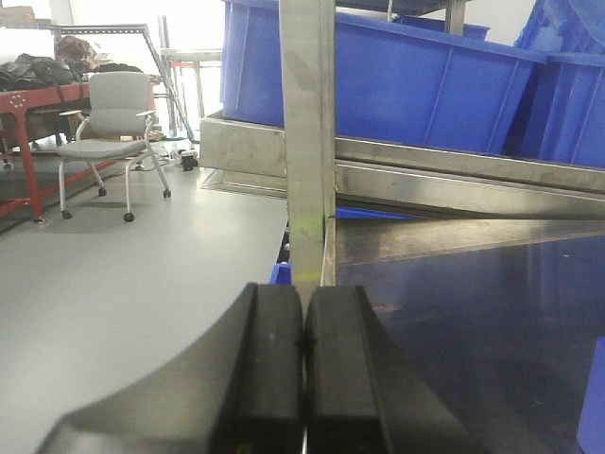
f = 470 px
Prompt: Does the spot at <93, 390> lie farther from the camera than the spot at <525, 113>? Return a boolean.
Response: True

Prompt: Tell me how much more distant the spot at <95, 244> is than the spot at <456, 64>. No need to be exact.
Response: The spot at <95, 244> is 62 inches farther back.

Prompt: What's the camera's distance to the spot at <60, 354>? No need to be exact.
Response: 59 inches, roughly.

